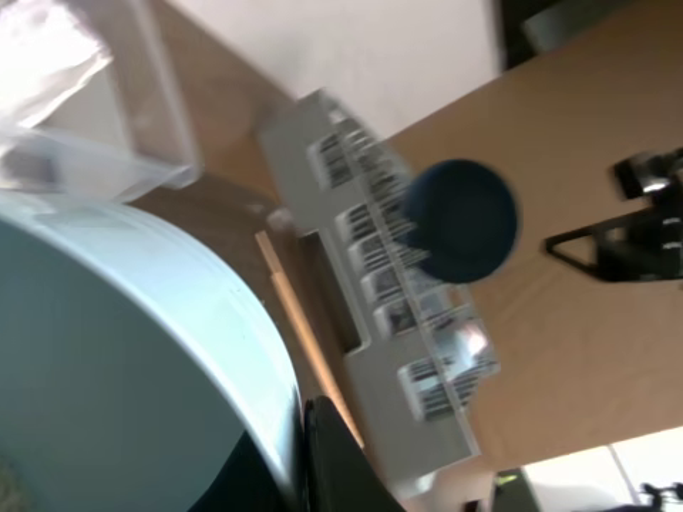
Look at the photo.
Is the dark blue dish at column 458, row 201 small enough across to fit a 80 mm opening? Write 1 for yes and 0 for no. 0
